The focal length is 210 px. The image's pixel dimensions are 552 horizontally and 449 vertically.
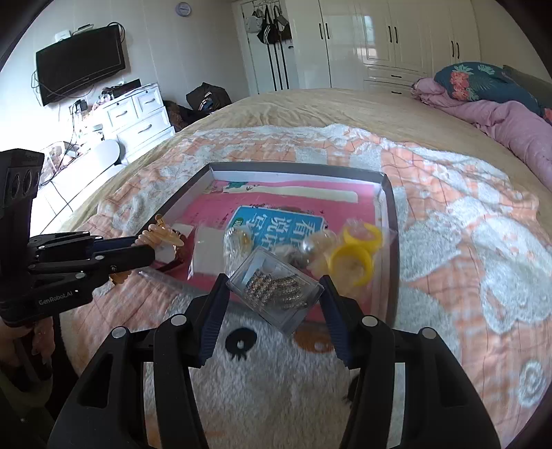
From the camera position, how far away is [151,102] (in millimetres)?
1214

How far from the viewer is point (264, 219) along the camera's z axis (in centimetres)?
27.5

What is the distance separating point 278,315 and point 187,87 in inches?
98.78

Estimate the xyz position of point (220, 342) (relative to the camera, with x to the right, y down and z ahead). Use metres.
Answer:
(-0.049, 0.104, 0.167)

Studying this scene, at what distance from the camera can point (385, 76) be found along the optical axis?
169.3cm

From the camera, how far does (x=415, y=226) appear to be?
22.7 centimetres

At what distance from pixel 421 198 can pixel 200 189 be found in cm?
36.5

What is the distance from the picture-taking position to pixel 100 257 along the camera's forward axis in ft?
0.365

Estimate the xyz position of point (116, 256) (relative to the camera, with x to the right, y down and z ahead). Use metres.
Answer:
(-0.116, 0.022, 0.123)

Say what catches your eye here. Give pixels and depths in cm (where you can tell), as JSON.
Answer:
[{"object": "coil", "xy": [159, 237], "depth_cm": 16.7}, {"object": "grey tray", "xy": [391, 241], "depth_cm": 19.4}, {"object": "clear plastic box", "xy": [274, 292]}]

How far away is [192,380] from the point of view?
13.9 cm

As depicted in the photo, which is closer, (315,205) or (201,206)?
(315,205)

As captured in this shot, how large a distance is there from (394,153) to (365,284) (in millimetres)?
311

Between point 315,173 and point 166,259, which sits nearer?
point 166,259

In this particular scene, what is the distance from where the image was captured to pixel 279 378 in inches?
5.49

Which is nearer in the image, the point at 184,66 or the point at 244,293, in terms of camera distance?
the point at 244,293

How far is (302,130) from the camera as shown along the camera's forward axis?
0.538 m

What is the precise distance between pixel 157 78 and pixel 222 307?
2.247 metres
